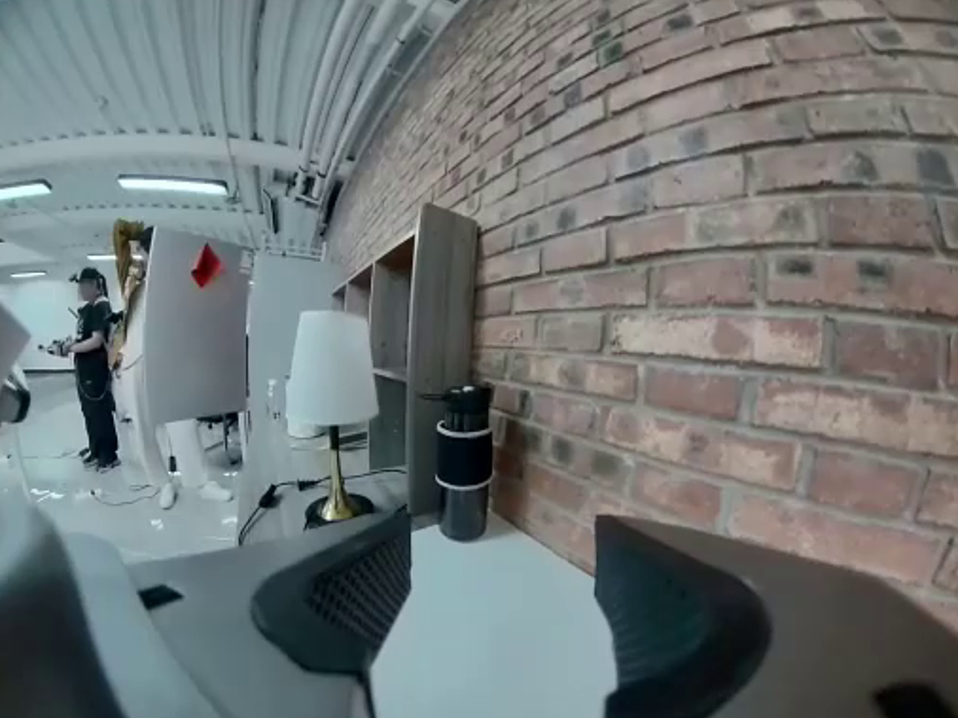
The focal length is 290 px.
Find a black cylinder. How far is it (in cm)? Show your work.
Pixel: (464, 438)
Endpoints: (440, 463), (491, 463)
Size in the image = 491 - 440 = 51 px
Actual size ≈ 7.8 cm
Depth = focal length * actual size / size in the image = 290 * 7.8 / 51 = 44.4 cm
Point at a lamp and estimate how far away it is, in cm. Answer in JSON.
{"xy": [330, 391], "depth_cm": 39.9}
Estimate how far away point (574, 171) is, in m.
0.375
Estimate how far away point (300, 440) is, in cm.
84.7
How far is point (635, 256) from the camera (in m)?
0.316
